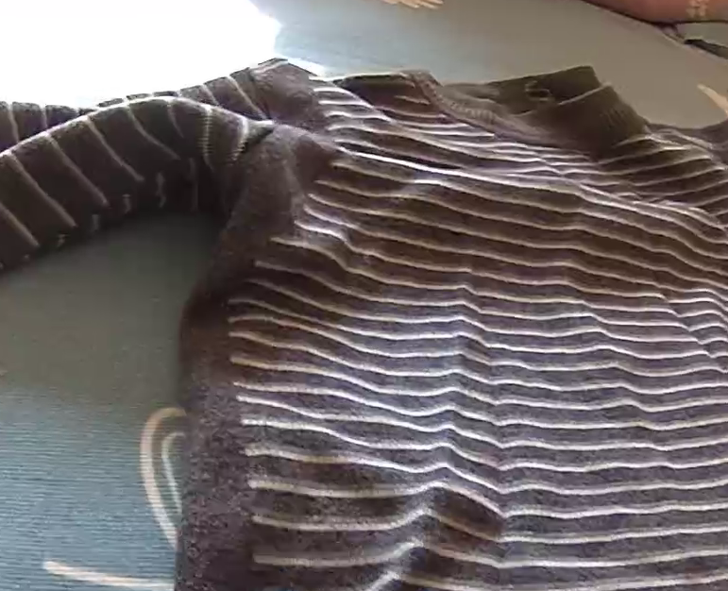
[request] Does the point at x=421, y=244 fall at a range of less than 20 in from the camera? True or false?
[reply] True
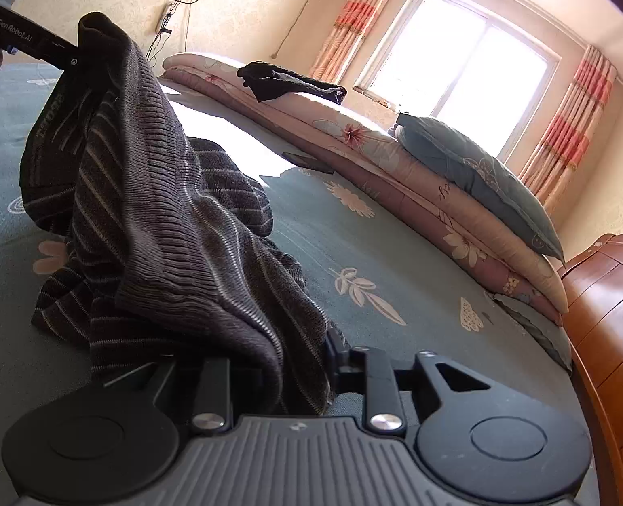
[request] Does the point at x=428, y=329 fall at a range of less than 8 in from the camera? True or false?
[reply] False
